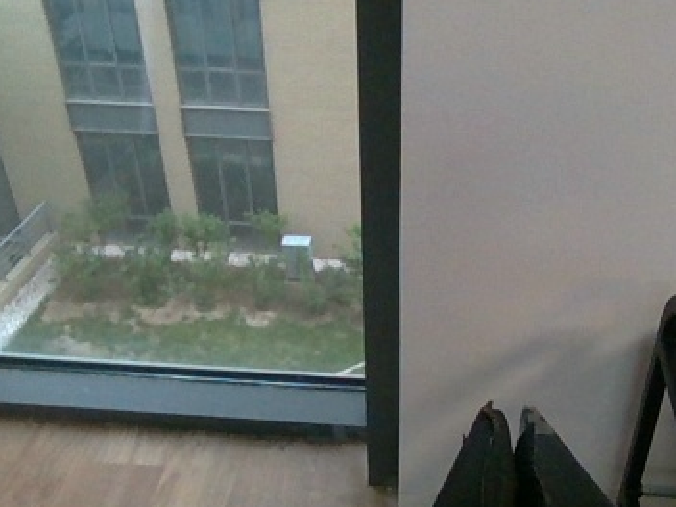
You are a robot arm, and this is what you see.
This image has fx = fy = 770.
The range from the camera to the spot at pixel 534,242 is 21.0 inches.
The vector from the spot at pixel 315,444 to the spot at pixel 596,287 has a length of 30.6 inches.
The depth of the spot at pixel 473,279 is 21.8 inches.
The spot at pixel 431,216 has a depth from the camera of 21.2 inches.
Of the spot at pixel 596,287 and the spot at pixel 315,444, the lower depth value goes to the spot at pixel 596,287.
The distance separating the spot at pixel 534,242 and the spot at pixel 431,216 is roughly 3.0 inches.
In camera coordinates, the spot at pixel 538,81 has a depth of 19.1 inches.
